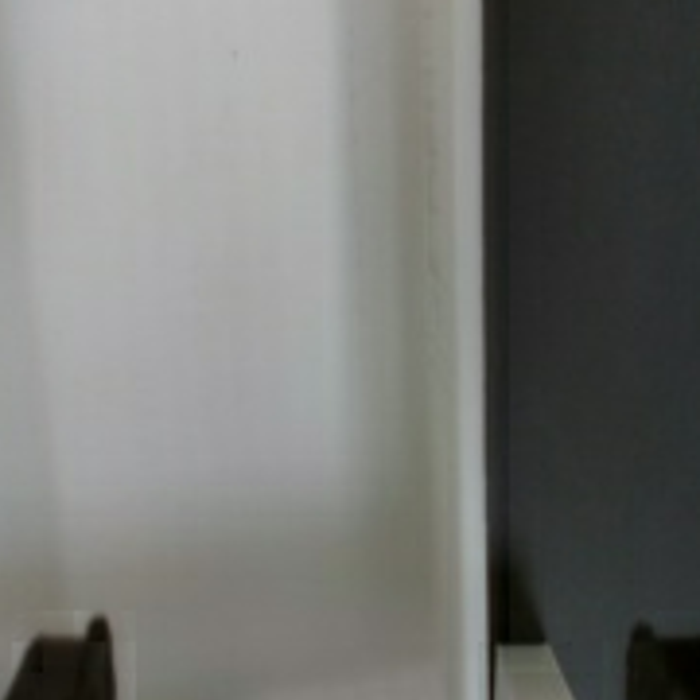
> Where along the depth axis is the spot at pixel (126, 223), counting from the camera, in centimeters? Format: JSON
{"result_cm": 20.6}
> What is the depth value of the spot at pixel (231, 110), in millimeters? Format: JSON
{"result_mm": 204}
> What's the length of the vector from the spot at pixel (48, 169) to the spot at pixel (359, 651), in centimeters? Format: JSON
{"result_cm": 14.7}
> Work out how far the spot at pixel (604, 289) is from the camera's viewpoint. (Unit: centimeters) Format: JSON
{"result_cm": 22.2}
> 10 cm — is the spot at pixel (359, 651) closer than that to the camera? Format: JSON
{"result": false}
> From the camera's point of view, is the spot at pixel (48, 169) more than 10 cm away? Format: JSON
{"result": true}
